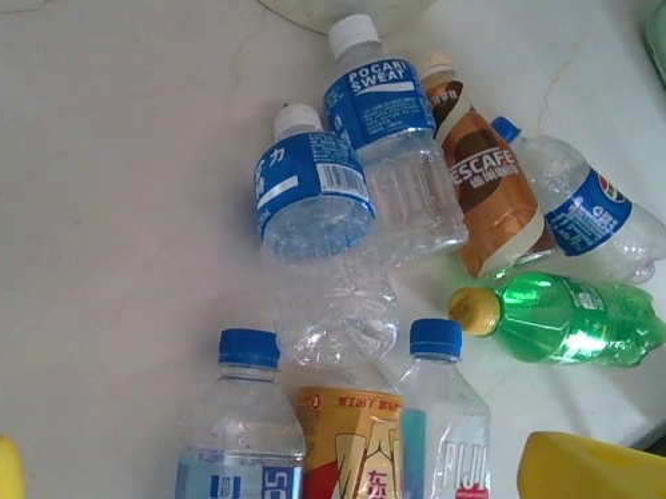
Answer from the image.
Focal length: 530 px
A curtain drawn across the picture starting from the right side would cover which first, the green bottle near (549, 319) or the blue-labelled bottle near (377, 106)?
the green bottle
To drop the green bottle near (549, 319) out of the shot soonest, which way should the camera pan, left or right?
left
